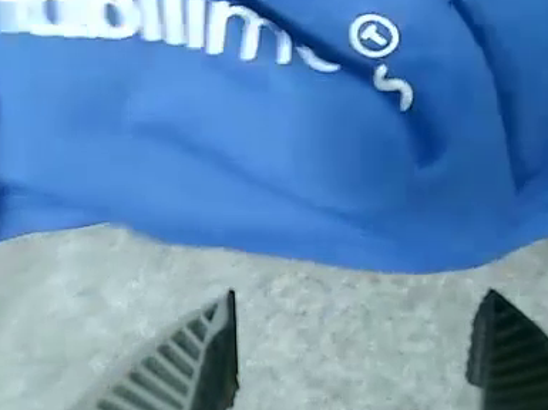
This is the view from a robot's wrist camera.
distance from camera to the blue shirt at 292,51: 15.7 centimetres.
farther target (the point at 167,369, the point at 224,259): The point at 224,259.
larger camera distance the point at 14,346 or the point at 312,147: The point at 14,346.
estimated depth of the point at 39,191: 19.5 centimetres.
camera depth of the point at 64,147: 18.3 centimetres.
